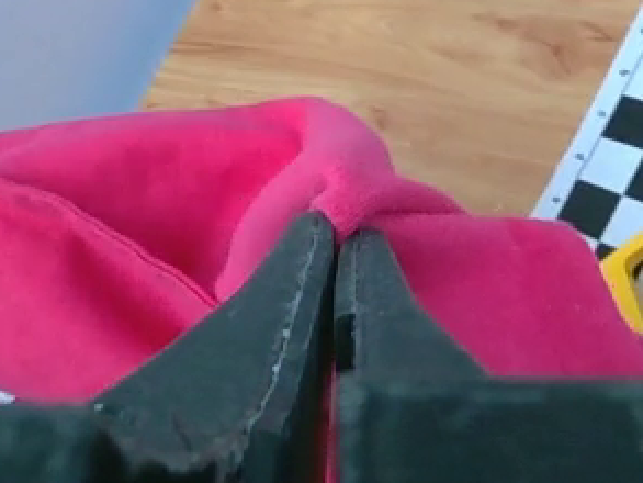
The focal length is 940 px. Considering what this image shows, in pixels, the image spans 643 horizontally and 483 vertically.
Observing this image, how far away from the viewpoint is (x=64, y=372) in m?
0.187

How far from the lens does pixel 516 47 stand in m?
0.749

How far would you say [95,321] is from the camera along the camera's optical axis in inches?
7.25

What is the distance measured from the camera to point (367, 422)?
0.035 metres

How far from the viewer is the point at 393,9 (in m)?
0.834

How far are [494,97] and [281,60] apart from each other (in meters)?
0.232

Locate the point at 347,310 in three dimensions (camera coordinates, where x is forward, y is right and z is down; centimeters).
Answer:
(10.4, 0.3, 0.7)

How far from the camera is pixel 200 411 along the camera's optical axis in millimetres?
78

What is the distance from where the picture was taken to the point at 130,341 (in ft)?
0.598

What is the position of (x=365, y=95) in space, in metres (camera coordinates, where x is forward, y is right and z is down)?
(0.810, 0.039, -0.128)

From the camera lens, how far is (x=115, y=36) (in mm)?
980

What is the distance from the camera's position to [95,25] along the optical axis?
957mm

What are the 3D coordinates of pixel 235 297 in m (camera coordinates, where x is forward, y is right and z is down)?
(0.109, -0.009, 0.006)

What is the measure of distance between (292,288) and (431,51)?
0.709 m
